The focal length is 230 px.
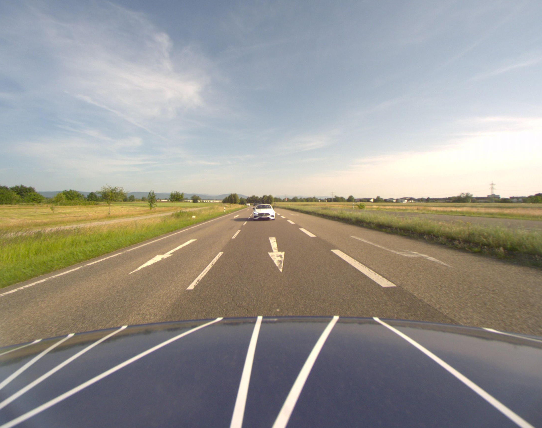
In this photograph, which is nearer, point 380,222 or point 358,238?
point 358,238

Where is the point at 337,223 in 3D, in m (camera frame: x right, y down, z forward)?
(4.56, 0.63, 15.97)

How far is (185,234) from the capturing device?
12.7 metres

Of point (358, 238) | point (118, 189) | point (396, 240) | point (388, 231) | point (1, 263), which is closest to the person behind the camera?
point (1, 263)

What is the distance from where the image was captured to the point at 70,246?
8340 millimetres

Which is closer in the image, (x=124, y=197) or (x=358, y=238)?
(x=358, y=238)

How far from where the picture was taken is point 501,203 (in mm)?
64899

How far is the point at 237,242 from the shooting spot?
31.0 feet

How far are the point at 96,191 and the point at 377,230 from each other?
37.3 meters

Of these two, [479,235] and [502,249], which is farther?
[479,235]

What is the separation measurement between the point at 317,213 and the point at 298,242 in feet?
52.9

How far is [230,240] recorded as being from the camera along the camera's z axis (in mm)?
10239

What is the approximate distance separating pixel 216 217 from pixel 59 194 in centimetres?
7247

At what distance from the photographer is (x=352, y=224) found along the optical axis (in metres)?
14.8

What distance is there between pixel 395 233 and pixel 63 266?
11.9 m

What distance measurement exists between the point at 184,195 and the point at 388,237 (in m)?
56.8

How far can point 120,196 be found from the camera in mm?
32160

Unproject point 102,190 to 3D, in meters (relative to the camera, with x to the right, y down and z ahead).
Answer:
(-24.46, -3.45, 31.28)

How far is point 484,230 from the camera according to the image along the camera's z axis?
23.5 ft

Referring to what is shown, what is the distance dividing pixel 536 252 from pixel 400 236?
439cm

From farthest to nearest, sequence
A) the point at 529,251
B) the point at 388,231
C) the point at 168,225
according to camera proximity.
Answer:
the point at 168,225, the point at 388,231, the point at 529,251

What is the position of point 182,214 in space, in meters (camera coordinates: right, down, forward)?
(-10.49, 0.01, 26.03)

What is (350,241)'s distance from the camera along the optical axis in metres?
9.20
